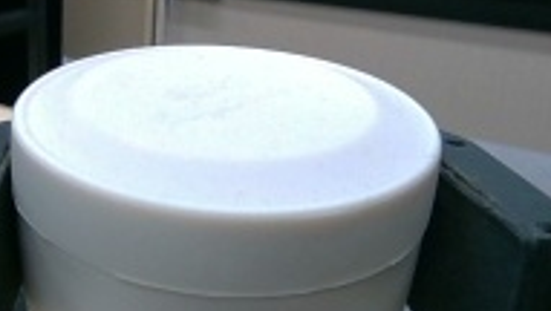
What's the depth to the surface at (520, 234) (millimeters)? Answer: approximately 76 mm
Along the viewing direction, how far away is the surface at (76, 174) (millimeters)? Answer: approximately 65 mm
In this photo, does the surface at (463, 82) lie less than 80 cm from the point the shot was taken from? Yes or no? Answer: no
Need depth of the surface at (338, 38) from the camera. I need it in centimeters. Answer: approximately 156.4 cm
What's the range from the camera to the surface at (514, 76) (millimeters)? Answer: approximately 1471 mm
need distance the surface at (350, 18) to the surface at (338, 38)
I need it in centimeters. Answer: approximately 5.5 cm
